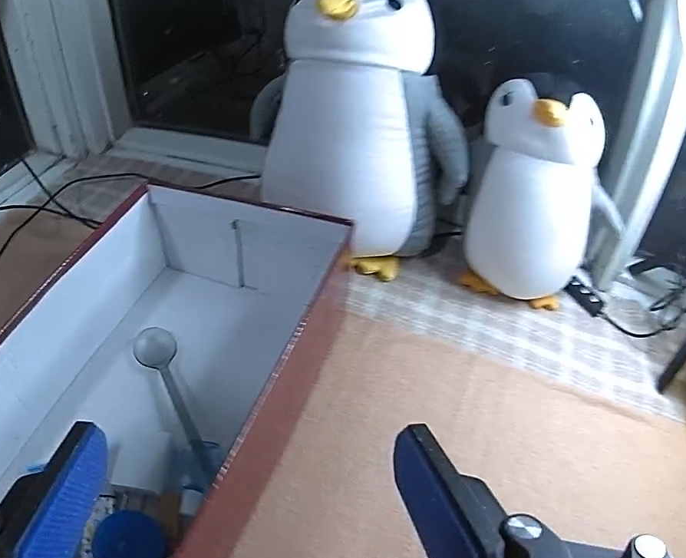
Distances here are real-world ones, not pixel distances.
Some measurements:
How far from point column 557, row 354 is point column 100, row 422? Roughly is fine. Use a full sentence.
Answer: The distance separating point column 100, row 422 and point column 557, row 354 is roughly 401mm.
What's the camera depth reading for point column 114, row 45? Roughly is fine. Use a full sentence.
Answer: In camera coordinates, point column 114, row 45 has a depth of 549mm.
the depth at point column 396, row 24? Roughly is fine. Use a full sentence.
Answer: The distance from the camera to point column 396, row 24 is 343mm.
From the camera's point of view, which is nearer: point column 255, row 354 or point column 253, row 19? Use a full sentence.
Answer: Of point column 255, row 354 and point column 253, row 19, nearest the camera position is point column 255, row 354.
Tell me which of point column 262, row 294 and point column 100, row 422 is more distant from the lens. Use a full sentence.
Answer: Of point column 262, row 294 and point column 100, row 422, the one farther from the camera is point column 262, row 294.
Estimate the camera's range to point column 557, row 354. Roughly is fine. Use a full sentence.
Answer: Along the camera's viewing axis, point column 557, row 354 is 409mm out.
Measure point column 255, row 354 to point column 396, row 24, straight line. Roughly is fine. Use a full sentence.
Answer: The distance separating point column 255, row 354 and point column 396, row 24 is roughly 295mm.
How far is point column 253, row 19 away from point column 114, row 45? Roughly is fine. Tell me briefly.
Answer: Point column 253, row 19 and point column 114, row 45 are 223mm apart.
